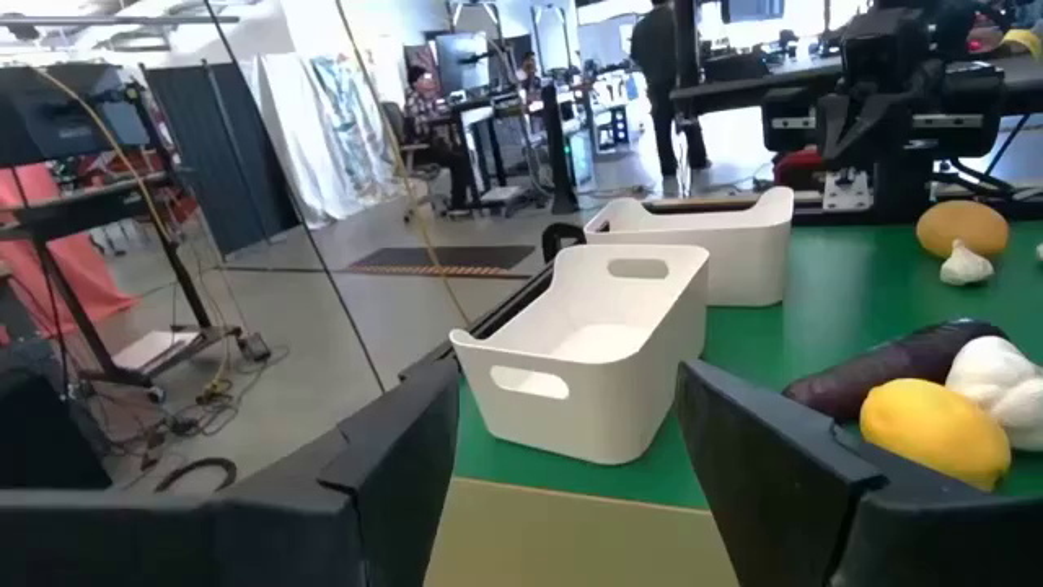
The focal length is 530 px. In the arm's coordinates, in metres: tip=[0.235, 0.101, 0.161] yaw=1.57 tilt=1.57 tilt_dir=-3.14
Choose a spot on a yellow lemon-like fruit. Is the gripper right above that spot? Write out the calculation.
Yellow lemon-like fruit: at (921, 421)
Where the gripper would land: below the picture
Gap right in the picture ≈ 0.168 m
Gap up in the picture ≈ 0.133 m
Picture right, in the arm's axes = (cos(yaw), sin(yaw)) = (cos(1.57), sin(1.57)) = (0.001, 1.000)
Picture up, in the arm's axes = (-sin(yaw), cos(yaw)) = (-1.000, 0.001)
Move = gap right × picture right + gap up × picture up = 0.168 × (0.001, 1.000) + 0.133 × (-1.000, 0.001) = (-0.133, 0.168) m
New position = tip + move = (0.235, 0.101) + (-0.133, 0.168) = (0.102, 0.269) m
Distance to move = √((-0.133)² + 0.168²) = 0.214 m
Lined up (within 0.02 m)? 0.214 ≥ 0.02, so no
